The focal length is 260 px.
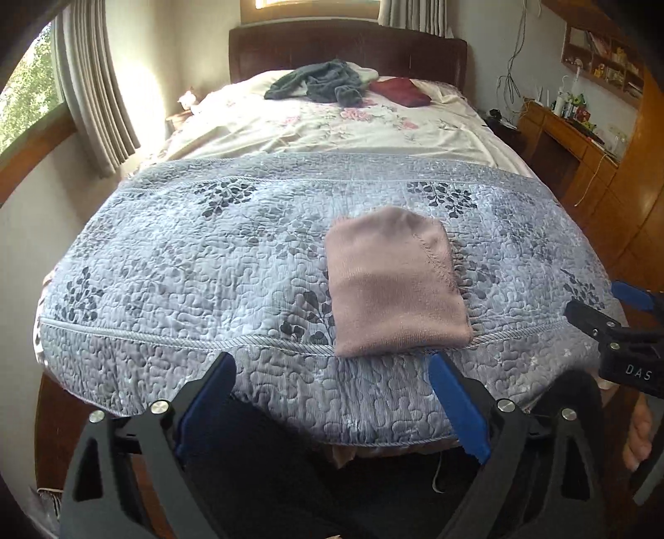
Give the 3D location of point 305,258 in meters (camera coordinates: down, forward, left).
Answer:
(-0.042, 0.461, 0.048)

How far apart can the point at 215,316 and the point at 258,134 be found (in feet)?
2.518

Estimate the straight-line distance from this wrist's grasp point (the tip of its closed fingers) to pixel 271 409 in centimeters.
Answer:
23.8

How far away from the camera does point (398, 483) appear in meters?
0.585

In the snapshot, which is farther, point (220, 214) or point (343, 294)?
point (220, 214)

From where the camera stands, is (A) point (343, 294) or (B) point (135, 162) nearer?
(A) point (343, 294)

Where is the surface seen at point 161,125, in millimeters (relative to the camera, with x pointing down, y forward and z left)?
(-1186, 1328, 1283)

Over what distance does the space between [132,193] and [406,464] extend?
3.987ft

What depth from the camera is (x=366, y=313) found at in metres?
0.354

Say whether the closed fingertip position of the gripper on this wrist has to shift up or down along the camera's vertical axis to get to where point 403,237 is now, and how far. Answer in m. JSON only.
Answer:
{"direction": "up", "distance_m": 0.114}

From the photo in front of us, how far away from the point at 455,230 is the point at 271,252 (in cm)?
40.2

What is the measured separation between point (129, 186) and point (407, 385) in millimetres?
954

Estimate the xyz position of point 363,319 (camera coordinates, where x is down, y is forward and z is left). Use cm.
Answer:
(5.1, 35.1, -4.4)

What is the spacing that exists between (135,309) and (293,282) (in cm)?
30.6

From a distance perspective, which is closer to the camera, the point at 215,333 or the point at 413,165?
the point at 215,333

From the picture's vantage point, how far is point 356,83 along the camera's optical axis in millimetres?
1127

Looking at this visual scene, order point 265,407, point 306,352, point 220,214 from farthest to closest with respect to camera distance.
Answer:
point 220,214, point 306,352, point 265,407

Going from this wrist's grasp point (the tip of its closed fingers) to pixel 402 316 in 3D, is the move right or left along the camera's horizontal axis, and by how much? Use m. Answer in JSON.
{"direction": "right", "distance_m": 0.102}

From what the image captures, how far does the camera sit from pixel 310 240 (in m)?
0.505

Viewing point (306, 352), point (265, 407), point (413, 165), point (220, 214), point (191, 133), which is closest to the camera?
point (265, 407)

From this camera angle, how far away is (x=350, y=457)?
337 millimetres

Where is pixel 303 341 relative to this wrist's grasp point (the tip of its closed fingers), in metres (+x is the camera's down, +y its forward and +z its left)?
(0.053, 0.243, 0.041)

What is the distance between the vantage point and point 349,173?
0.703m

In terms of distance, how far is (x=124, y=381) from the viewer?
0.310 metres

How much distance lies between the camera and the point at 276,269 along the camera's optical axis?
1.446 feet

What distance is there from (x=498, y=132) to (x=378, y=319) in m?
2.033

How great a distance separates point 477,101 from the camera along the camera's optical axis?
4.941ft
